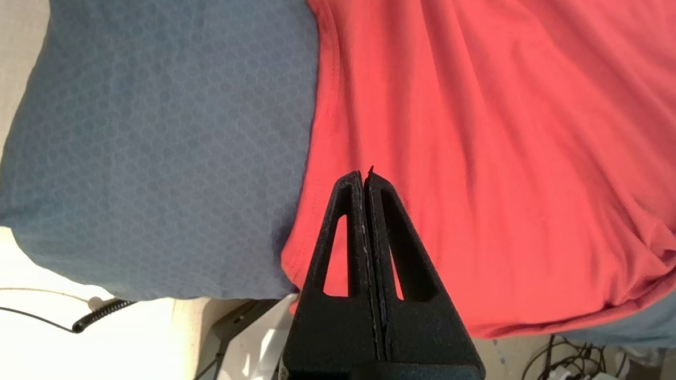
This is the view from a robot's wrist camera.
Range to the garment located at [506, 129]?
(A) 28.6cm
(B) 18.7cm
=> A
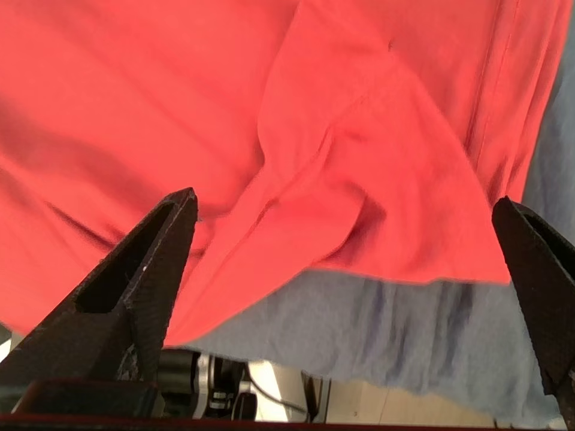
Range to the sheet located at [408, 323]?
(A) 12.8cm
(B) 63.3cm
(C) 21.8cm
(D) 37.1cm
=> C
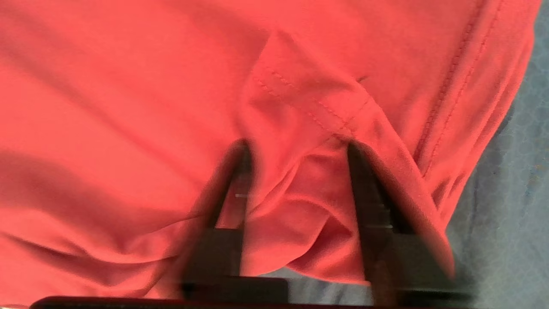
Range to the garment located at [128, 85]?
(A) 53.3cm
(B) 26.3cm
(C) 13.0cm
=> C
